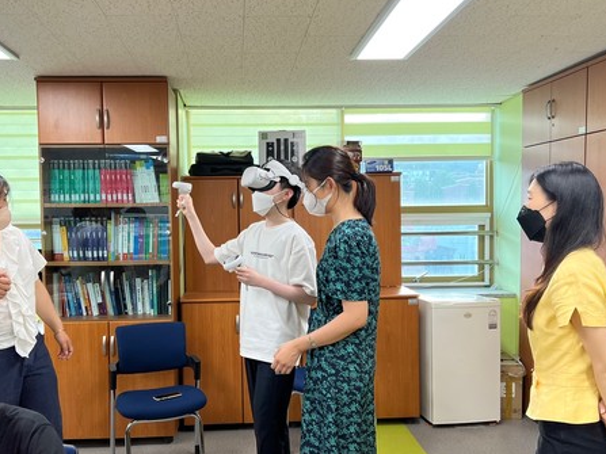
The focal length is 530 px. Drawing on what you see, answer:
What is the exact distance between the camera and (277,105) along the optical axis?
15.1ft

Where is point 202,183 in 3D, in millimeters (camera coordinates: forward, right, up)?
(4079, -771, 331)

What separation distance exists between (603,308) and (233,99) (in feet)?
11.1

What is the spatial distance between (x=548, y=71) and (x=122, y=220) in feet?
10.3

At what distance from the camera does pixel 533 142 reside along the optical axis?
13.7 feet

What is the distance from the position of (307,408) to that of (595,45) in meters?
2.73

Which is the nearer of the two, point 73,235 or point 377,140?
point 73,235

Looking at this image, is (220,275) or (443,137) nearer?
(220,275)

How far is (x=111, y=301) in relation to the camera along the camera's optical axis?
373 centimetres

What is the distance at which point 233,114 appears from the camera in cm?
470

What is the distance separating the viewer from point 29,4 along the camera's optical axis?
2406mm

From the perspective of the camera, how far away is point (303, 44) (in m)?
3.04

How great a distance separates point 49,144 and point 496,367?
3.57 metres

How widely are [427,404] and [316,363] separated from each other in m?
2.33

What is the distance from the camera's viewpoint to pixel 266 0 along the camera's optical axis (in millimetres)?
2437

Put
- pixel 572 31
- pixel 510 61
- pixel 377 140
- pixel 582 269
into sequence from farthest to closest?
pixel 377 140 → pixel 510 61 → pixel 572 31 → pixel 582 269

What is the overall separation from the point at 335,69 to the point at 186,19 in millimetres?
1231

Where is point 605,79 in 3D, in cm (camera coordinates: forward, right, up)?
(337, 181, 88)

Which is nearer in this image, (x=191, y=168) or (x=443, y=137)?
(x=191, y=168)

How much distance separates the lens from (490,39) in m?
3.09

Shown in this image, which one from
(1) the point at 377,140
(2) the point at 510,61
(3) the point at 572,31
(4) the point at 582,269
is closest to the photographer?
(4) the point at 582,269

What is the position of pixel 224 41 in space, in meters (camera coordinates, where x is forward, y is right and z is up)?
(2.96, -0.43, 1.01)

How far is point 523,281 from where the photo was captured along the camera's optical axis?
4357mm
